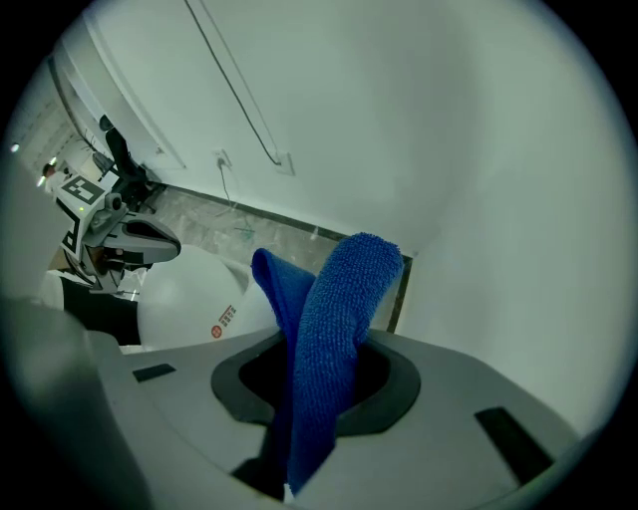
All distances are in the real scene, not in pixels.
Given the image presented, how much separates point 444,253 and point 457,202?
0.526 feet

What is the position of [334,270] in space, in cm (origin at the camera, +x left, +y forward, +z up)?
(-0.8, 8.1, -1.0)

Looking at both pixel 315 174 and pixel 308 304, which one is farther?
pixel 315 174

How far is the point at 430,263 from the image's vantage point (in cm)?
47.4

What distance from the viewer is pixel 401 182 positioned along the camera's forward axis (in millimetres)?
378

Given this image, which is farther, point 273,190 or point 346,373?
point 273,190

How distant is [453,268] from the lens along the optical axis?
12.97 inches

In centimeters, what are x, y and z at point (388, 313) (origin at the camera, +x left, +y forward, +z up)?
(-31.8, 63.3, -28.2)

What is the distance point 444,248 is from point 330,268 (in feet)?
1.669

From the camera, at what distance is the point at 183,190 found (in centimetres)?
115.7

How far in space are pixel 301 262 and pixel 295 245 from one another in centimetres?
10.7

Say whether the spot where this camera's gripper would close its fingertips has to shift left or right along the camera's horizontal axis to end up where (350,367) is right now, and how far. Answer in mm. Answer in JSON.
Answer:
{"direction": "right", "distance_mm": 22}

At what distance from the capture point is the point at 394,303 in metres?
0.646

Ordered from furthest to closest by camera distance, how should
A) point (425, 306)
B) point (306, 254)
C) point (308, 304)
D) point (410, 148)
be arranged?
1. point (306, 254)
2. point (425, 306)
3. point (410, 148)
4. point (308, 304)

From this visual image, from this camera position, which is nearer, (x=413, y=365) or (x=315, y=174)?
(x=413, y=365)

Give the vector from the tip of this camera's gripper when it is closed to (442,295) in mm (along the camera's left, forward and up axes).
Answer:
(-348, 236, -67)

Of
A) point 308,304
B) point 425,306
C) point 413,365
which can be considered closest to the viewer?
point 413,365

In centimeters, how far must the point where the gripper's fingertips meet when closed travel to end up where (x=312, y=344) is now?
4.4

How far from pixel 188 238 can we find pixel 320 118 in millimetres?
1191

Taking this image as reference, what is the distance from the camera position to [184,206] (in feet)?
3.588

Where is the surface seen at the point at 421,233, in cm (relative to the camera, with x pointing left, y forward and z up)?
(-38.7, 50.7, 7.1)

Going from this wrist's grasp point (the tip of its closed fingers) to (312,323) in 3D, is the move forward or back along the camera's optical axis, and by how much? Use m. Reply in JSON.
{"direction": "back", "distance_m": 0.038}

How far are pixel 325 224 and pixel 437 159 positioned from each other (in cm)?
52.2

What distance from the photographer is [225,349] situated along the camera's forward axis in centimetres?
6.0

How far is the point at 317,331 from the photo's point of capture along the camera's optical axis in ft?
0.215

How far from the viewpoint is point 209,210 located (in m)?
1.013

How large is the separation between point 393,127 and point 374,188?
196mm
